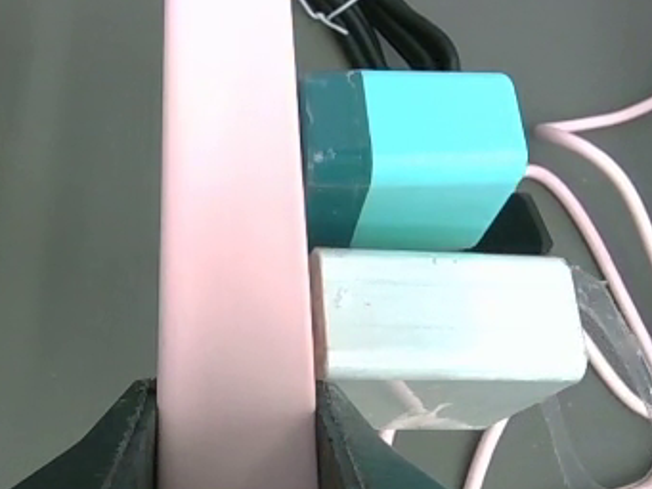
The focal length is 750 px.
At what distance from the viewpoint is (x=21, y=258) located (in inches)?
10.68

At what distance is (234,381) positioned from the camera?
123mm

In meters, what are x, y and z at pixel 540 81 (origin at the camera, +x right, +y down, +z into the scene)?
(0.123, -0.094, 0.461)

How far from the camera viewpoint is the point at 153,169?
0.312 metres

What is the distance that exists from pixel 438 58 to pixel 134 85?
145 mm

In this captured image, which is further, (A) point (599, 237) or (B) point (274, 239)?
(A) point (599, 237)

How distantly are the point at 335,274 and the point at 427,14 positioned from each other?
0.311 metres

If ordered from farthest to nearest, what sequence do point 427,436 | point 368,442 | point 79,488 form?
point 427,436 > point 368,442 > point 79,488

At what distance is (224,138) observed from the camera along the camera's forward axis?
143 millimetres

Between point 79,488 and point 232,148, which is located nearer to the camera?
point 79,488

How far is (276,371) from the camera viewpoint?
0.409 feet

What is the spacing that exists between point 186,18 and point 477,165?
0.215 ft

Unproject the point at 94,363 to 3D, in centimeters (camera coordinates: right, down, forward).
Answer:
(-8.8, 4.5, 27.4)

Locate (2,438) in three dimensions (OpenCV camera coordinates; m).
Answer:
(-0.114, 0.068, 0.248)

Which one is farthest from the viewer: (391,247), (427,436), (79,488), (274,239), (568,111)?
(568,111)

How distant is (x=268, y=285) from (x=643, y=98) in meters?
0.445

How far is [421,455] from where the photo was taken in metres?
0.338

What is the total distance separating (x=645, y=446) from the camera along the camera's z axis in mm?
415

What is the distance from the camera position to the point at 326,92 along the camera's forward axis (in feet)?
0.509

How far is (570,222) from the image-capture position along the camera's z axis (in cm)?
43.7

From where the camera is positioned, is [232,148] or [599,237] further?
[599,237]

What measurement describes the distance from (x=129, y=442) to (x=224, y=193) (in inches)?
2.01

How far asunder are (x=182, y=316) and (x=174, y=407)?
1.6cm
